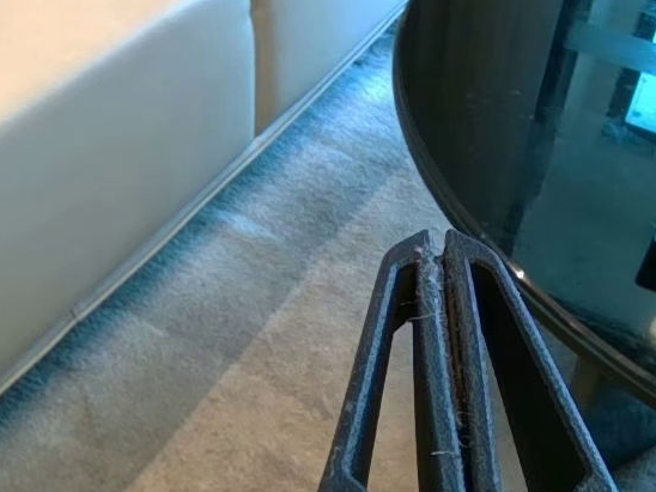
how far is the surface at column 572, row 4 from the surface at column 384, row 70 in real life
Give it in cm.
73.3
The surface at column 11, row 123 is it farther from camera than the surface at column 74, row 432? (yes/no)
No.
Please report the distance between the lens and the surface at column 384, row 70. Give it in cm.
153.4
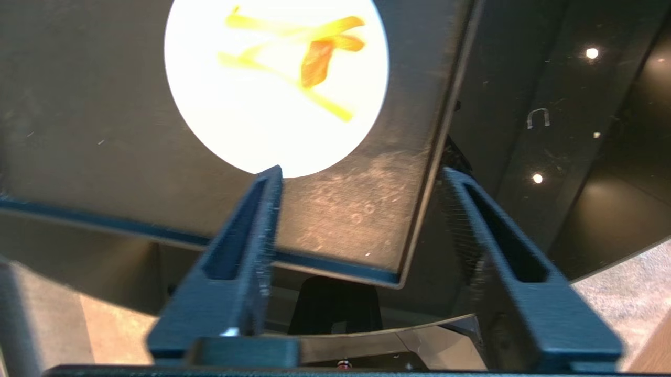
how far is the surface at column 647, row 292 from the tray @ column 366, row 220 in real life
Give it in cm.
83.9
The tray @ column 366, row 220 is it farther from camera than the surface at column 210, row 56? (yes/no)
Yes.
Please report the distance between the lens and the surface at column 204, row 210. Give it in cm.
26.7
